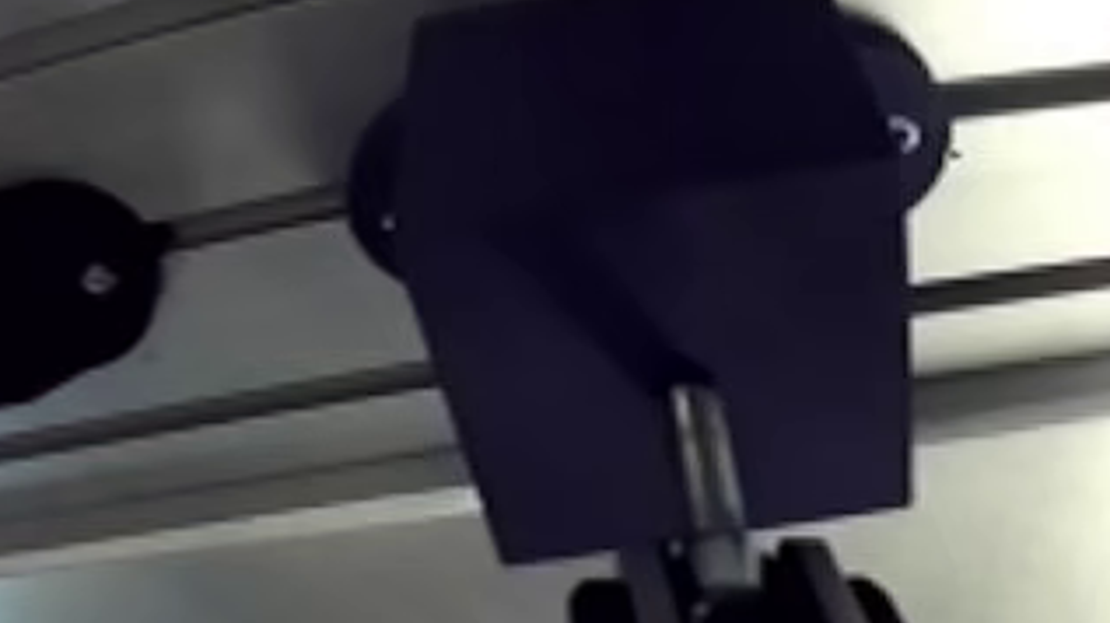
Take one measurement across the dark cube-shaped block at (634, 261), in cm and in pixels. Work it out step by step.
True span ≈ 7.4 cm
Endpoints: (411, 296), (906, 220)
Apparent span = √((906 − 411)² + (296 − 220)²) = 501 px
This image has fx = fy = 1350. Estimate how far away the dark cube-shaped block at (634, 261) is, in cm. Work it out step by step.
Depth = focal length × true span / apparent span = 1350 × 7.4 / 501 = 19.9 cm
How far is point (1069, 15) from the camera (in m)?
0.23
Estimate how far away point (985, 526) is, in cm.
32.0
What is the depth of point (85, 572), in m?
0.34
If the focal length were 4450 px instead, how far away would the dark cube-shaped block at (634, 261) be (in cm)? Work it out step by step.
Depth = focal length × true span / apparent span = 4450 × 7.4 / 501 = 65.7 cm
